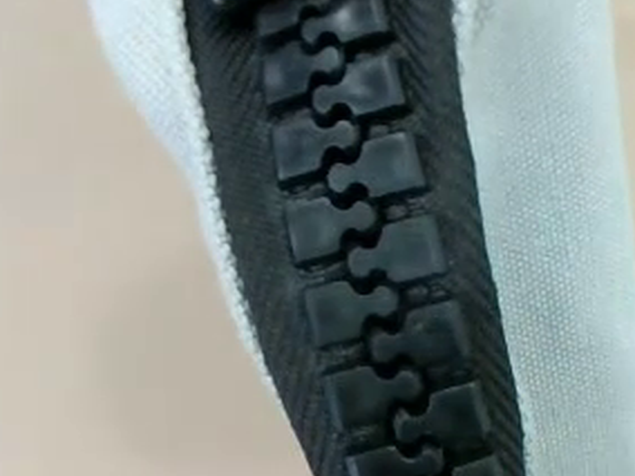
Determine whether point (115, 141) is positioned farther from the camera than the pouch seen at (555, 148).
Yep
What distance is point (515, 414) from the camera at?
Approximately 79 millimetres
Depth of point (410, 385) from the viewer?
Approximately 76 millimetres
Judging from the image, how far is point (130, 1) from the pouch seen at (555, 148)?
Approximately 60 millimetres
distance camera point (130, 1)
Approximately 92 millimetres
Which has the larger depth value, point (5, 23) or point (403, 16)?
Point (5, 23)
